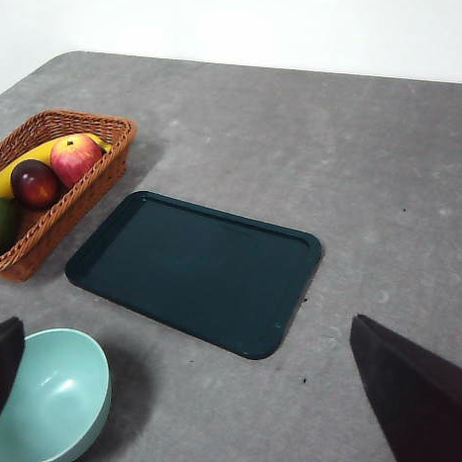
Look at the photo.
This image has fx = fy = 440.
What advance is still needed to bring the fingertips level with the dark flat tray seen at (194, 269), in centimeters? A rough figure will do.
about 34 cm

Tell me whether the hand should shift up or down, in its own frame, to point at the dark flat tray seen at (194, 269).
down

